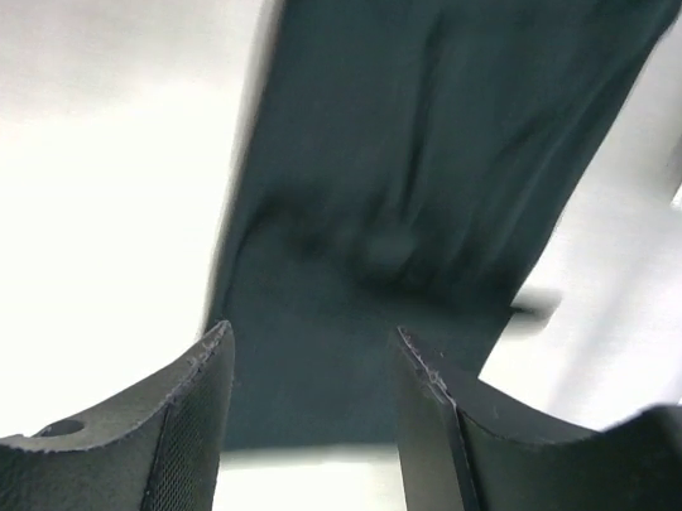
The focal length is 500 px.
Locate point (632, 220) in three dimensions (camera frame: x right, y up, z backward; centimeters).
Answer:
(25.4, 3.1, -43.8)

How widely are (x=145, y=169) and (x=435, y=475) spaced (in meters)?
0.224

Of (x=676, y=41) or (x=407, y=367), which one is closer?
(x=407, y=367)

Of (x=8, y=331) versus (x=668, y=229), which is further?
(x=668, y=229)

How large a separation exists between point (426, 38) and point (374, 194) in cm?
9.4

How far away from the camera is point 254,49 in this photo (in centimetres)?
25.4

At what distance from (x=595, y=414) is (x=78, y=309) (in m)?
0.555

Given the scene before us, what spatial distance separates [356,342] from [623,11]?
281mm

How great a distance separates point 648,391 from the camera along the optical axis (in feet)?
1.972

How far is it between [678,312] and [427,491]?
0.570 m

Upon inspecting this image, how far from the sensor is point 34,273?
0.257m

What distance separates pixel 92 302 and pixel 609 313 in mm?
458

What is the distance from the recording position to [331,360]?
0.360 metres

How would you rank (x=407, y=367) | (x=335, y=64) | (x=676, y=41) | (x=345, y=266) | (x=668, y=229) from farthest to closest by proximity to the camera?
(x=668, y=229) → (x=676, y=41) → (x=345, y=266) → (x=335, y=64) → (x=407, y=367)

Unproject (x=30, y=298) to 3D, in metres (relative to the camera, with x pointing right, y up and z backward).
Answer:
(-0.168, -0.023, -0.261)

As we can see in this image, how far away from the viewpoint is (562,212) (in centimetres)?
39.5

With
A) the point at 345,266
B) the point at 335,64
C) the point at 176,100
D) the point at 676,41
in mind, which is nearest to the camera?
the point at 176,100

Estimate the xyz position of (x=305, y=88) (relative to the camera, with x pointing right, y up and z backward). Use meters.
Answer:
(-0.020, 0.090, -0.270)

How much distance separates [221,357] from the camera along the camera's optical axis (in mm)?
122

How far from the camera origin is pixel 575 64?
0.337 meters

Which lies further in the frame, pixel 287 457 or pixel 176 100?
pixel 287 457

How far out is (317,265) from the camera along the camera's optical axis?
0.323m

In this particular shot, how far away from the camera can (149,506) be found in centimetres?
6.8
